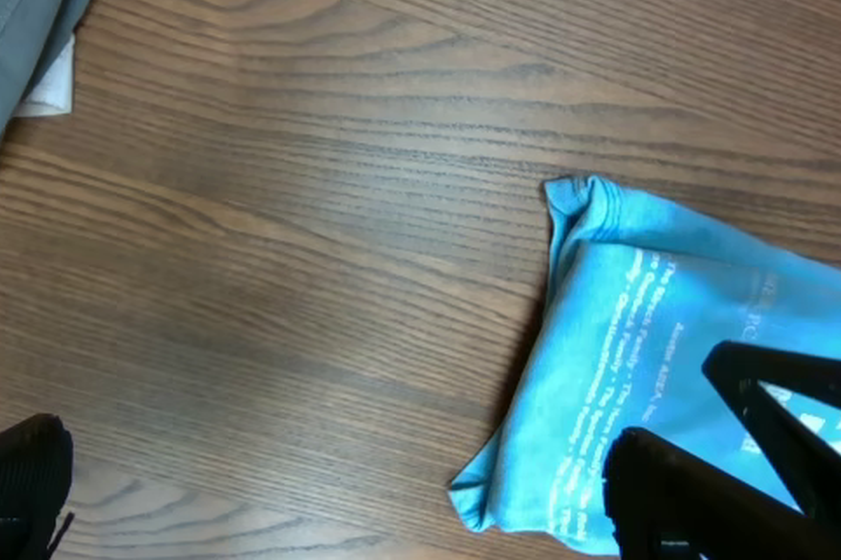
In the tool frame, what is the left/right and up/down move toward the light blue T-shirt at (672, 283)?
The sideways and vertical offset from the gripper's axis to the light blue T-shirt at (672, 283) is 170 millimetres to the right and 72 millimetres down.
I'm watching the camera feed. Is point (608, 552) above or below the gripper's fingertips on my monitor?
In the shot, point (608, 552) is below the gripper's fingertips.
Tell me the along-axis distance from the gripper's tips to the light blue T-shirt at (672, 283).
Ignoring sideways offset, the light blue T-shirt is ahead of the fingertips along the approach axis by 182 millimetres.
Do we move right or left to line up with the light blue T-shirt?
In this image, the light blue T-shirt sits on the gripper's right.
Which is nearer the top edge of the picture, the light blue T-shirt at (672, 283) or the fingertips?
The light blue T-shirt at (672, 283) is closer to the top edge than the fingertips.
